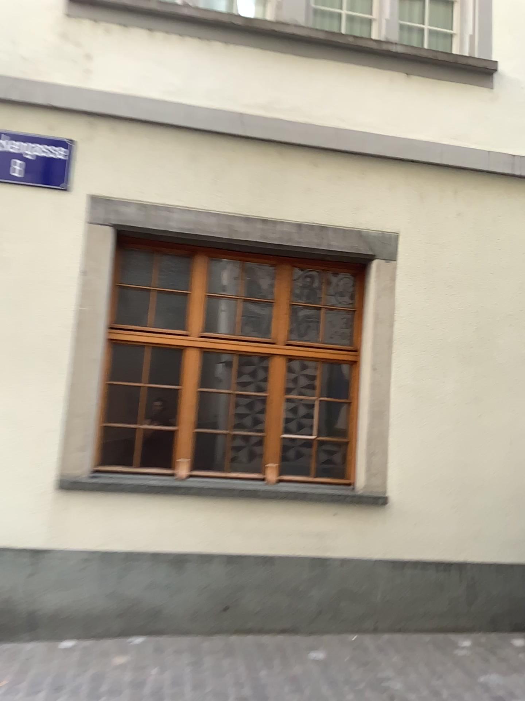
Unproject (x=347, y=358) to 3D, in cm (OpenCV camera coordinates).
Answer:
(69, 8, 484)

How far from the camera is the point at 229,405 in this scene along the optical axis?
15.2ft

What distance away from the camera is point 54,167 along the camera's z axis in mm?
4336

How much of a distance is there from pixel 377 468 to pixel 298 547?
86 centimetres

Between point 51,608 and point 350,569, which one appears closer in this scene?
point 51,608

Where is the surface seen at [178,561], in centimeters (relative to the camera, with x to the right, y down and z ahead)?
(-61, 151, 418)

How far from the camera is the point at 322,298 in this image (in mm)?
4906

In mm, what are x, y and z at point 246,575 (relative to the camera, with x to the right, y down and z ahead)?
(-127, 1637, 4250)

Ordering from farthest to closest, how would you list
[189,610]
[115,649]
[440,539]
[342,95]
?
[342,95] → [440,539] → [189,610] → [115,649]

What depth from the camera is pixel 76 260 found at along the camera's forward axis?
4305 mm

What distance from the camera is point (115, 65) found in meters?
4.50

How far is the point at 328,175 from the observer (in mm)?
4727

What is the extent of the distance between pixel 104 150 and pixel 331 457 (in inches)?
116

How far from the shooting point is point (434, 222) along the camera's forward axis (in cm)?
486

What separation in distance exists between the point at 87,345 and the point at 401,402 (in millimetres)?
2440

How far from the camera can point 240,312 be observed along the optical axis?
4.73 metres

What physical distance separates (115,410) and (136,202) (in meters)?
1.58

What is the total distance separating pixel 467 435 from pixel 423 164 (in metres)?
2.25

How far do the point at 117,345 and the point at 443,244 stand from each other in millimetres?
2757

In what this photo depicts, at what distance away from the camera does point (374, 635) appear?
4.25m

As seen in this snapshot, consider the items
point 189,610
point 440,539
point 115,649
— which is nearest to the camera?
point 115,649

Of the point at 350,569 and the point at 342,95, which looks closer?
the point at 350,569

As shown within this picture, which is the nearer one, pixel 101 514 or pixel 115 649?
pixel 115 649
